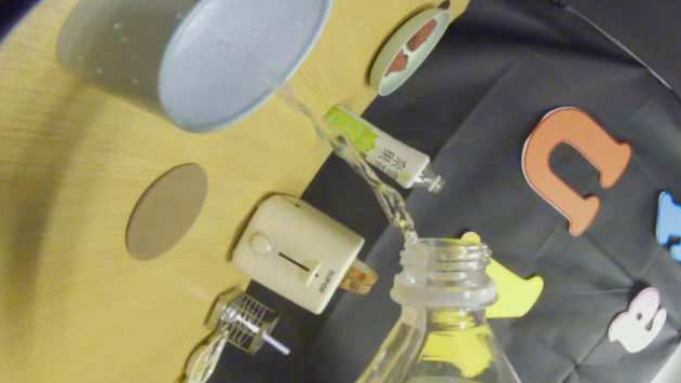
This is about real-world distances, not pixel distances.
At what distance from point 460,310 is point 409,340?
19 mm

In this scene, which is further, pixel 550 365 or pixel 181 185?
pixel 550 365

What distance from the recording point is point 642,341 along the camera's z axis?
724 mm

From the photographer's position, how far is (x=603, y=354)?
2.437ft

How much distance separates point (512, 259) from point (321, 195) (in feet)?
1.608

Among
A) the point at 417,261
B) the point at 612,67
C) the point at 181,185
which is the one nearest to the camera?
the point at 417,261

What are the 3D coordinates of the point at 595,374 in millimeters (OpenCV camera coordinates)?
(804, 663, 744)

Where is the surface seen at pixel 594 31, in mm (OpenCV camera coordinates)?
(618, -576, 679)

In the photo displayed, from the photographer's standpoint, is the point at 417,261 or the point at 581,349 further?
the point at 581,349

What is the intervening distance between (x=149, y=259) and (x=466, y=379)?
0.404 m

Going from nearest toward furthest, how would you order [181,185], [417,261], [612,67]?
[417,261] < [181,185] < [612,67]

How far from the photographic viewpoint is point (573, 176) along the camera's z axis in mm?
733

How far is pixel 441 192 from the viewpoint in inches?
29.74

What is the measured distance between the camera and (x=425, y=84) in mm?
742

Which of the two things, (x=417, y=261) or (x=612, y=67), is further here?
(x=612, y=67)

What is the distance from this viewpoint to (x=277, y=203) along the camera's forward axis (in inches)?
21.75

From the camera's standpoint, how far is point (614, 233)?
28.91 inches

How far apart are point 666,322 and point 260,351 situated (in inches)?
52.70

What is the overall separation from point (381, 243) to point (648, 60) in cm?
96.0

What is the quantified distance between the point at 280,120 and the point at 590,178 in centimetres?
75.9

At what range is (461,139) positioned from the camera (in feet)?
2.444

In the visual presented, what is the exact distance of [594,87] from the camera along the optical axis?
700mm

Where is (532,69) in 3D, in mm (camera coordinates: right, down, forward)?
(429, -374, 716)
